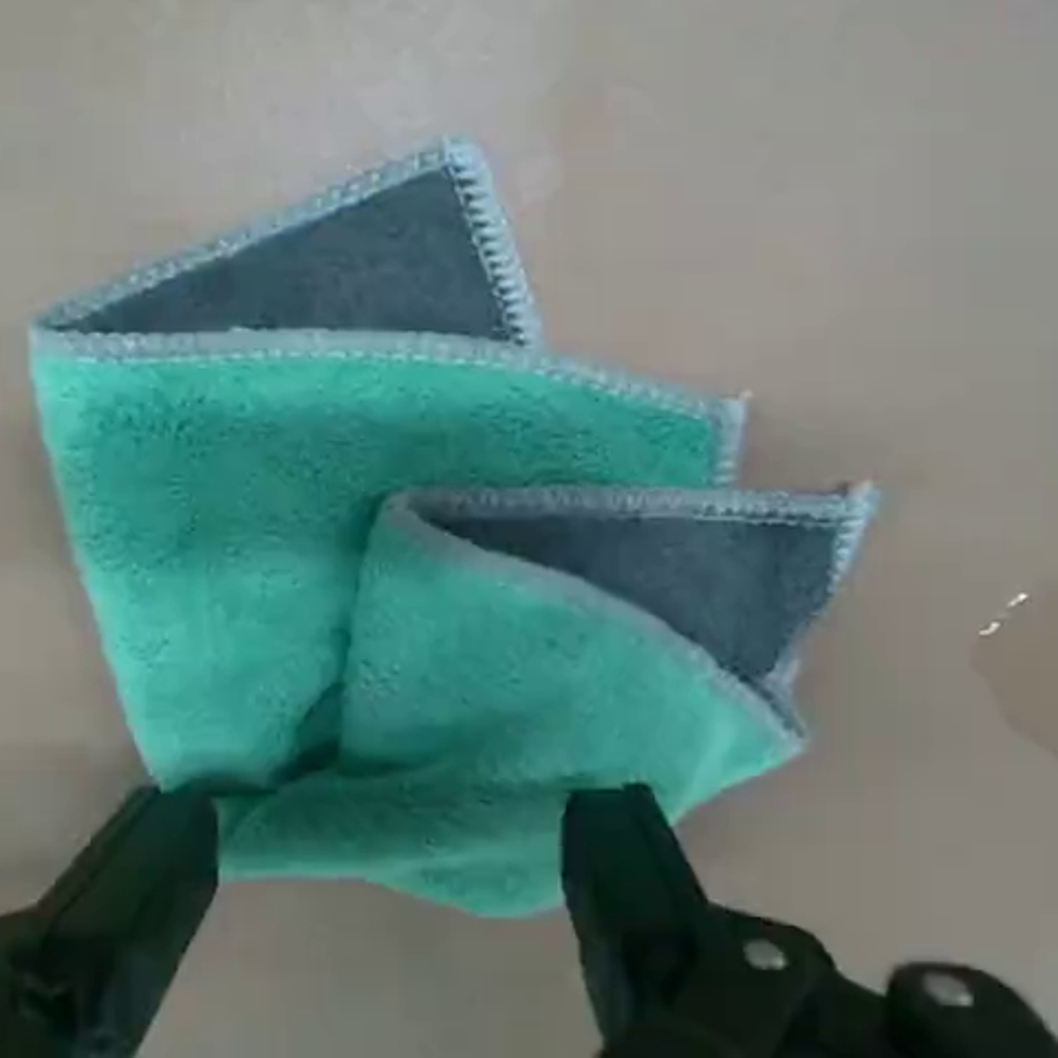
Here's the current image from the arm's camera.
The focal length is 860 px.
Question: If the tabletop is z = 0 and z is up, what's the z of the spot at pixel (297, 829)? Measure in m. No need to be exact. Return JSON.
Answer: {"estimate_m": 0.02}

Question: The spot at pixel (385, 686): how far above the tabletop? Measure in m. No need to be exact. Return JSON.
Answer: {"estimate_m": 0.02}

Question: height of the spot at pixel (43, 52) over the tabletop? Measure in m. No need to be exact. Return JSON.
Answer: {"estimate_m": 0.00}

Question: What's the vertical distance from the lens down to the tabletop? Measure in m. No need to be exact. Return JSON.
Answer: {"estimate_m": 0.17}

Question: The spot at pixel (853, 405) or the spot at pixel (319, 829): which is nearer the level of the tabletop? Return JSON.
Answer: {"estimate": "spot at pixel (853, 405)"}

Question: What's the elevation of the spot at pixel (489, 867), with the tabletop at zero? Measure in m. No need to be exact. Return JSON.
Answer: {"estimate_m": 0.02}

